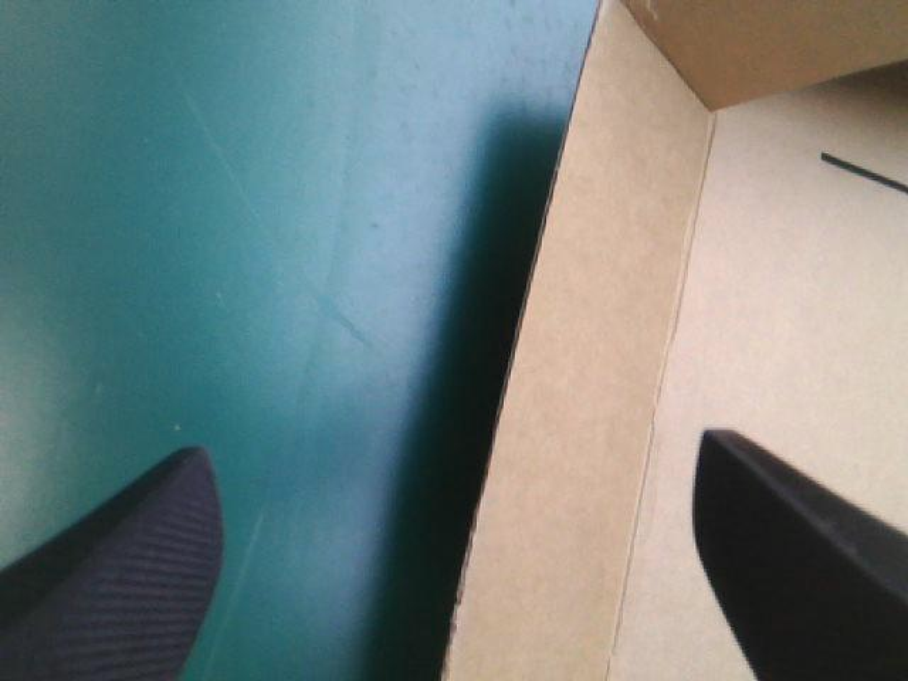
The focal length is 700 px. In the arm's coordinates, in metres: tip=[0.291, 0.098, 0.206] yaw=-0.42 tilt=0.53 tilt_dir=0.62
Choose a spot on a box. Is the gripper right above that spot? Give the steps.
Box: at (720, 283)
Where the gripper would land: (344, 430)
Gap right in the picture: about 0.160 m
Gap up in the picture: about 0.054 m
Picture right, in the arm's axes = (cos(yaw), sin(yaw)) = (cos(-0.42), sin(-0.42)) = (0.913, -0.408)
Picture up, in the arm's axes = (-sin(yaw), cos(yaw)) = (0.408, 0.913)
Move = gap right * picture right + gap up * picture up = 0.160 * (0.913, -0.408) + 0.054 * (0.408, 0.913) = (0.168, -0.016) m
Target = tip + move = (0.291, 0.098) + (0.168, -0.016) = (0.459, 0.082) m
Distance to move = sqrt(0.168^2 + (-0.016)^2) = 0.169 m
Lined up (within 0.02 m)? 0.169 >= 0.02, so no
